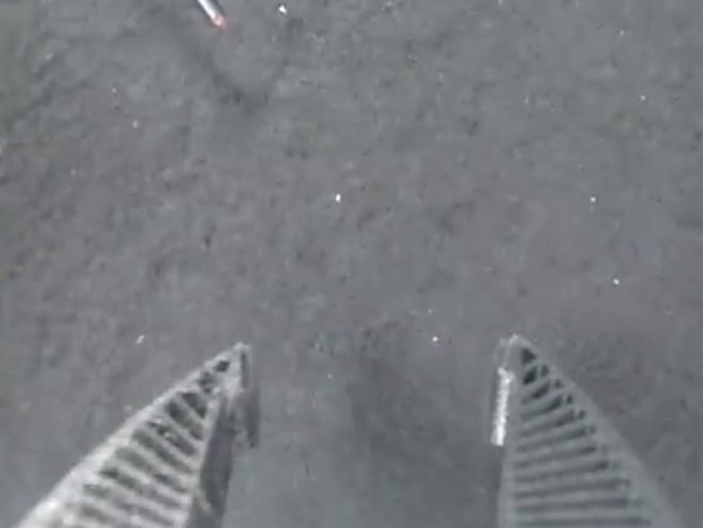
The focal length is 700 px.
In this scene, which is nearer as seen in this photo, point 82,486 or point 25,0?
point 82,486

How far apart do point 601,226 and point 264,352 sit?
8.1 cm

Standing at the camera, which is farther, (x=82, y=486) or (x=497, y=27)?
(x=497, y=27)

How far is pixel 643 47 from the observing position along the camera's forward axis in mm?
168

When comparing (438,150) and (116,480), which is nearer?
(116,480)

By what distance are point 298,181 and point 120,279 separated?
46mm

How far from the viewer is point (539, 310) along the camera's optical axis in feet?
0.519

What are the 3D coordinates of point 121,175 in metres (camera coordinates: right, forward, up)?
(-0.052, 0.158, 0.020)

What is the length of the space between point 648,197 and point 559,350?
1.59 inches

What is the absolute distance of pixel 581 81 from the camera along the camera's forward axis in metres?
0.166

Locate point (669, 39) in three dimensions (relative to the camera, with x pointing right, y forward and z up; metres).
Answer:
(0.074, 0.168, 0.052)

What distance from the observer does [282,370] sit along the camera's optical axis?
154 millimetres

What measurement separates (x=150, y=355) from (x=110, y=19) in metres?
0.078

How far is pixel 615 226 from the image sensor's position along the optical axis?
0.161 metres

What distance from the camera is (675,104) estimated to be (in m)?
0.166

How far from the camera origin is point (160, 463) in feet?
0.313

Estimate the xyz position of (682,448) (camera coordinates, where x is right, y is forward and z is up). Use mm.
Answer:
(71, 156, -40)

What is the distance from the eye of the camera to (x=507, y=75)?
165mm

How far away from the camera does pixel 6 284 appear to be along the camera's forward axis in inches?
6.07

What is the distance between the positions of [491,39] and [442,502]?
0.105 metres
